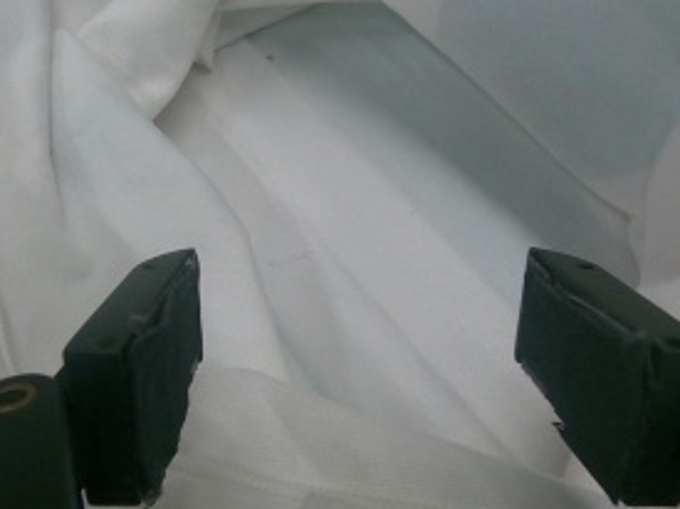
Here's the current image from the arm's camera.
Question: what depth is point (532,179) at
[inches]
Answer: 8.1 inches.

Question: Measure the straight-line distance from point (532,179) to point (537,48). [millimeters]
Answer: 47 millimeters.

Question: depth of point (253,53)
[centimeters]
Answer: 24.8 centimeters.

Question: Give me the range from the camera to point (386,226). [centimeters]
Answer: 20.3 centimeters.

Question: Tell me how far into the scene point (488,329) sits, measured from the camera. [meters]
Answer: 0.181 meters.

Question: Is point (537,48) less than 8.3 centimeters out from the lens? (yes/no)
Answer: No.

